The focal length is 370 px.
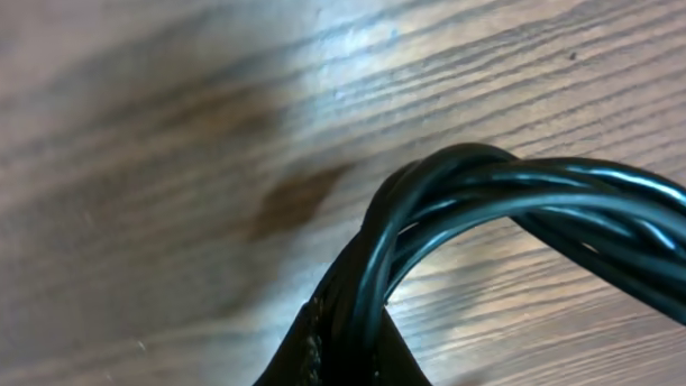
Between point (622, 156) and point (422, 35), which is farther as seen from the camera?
point (622, 156)

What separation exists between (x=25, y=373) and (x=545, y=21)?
0.845ft

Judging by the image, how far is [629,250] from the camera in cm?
8.1

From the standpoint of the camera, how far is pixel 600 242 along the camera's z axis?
8.2 cm

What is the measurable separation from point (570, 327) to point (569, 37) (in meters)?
0.153

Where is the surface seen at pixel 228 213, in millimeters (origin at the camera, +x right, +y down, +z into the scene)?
(-46, 8, 147)

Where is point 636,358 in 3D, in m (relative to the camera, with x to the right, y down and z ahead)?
(0.181, 0.102, 0.219)

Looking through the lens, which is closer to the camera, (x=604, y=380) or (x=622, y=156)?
(x=622, y=156)

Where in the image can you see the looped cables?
(518,195)

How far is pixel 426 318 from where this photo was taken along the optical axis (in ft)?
0.586

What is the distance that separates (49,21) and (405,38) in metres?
0.121

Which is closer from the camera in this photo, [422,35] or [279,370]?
[279,370]

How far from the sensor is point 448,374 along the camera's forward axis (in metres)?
0.191

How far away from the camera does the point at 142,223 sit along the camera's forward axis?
14.1 centimetres

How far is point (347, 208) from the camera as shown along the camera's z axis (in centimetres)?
15.6

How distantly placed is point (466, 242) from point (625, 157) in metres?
0.092

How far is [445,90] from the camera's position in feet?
0.493

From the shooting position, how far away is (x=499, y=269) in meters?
0.180
